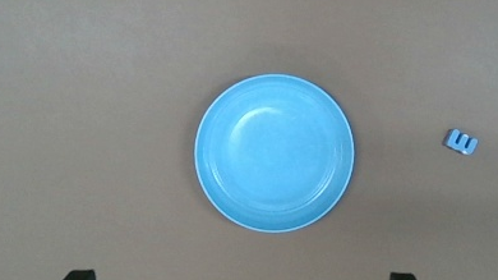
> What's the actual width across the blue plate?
0.197 m
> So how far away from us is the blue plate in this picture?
0.638 m
